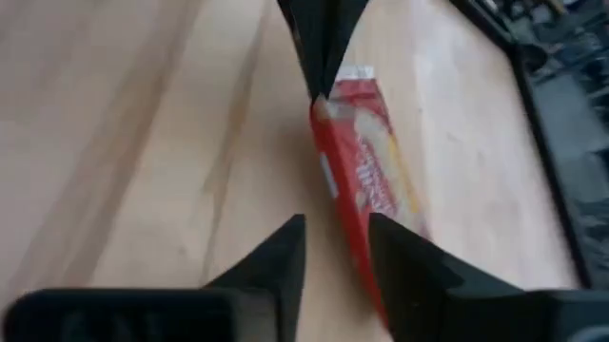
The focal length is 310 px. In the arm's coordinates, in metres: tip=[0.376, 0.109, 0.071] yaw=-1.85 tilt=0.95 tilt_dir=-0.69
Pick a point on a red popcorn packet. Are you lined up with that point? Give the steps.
Red popcorn packet: at (364, 171)
Going straight down, the gripper lands at: (253, 265)
Gap right in the picture: about 0.055 m
Gap up in the picture: about 0.056 m
Picture right, in the arm's axes = (cos(yaw), sin(yaw)) = (cos(-1.85), sin(-1.85)) = (-0.276, -0.961)
Picture up, in the arm's axes = (-sin(yaw), cos(yaw)) = (0.961, -0.276)
Move = gap right * picture right + gap up * picture up = 0.055 * (-0.276, -0.961) + 0.056 * (0.961, -0.276) = (0.039, -0.068) m
Goal = tip + move = (0.376, 0.109) + (0.039, -0.068) = (0.415, 0.041) m
Distance to move = sqrt(0.039^2 + (-0.068)^2) = 0.078 m
Lined up (within 0.02 m)? 0.078 >= 0.02, so no
